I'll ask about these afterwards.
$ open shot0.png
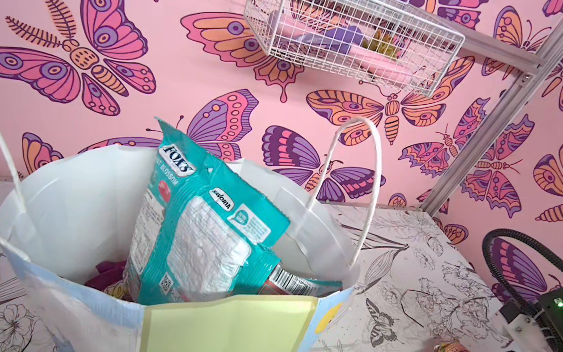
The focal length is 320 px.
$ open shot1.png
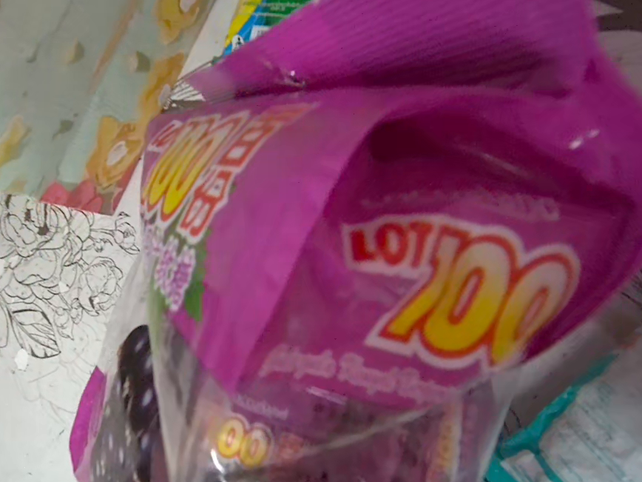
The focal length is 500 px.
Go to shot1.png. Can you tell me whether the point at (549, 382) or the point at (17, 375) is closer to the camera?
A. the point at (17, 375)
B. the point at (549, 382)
B. the point at (549, 382)
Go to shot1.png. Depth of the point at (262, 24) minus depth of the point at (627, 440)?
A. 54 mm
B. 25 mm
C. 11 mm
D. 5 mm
A. 54 mm
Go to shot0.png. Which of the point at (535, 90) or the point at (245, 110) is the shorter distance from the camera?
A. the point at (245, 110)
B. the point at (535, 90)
A. the point at (245, 110)
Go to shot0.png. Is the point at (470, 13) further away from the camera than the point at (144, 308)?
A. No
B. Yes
B. Yes
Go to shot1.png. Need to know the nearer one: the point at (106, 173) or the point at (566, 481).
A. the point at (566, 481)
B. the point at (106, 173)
A. the point at (566, 481)
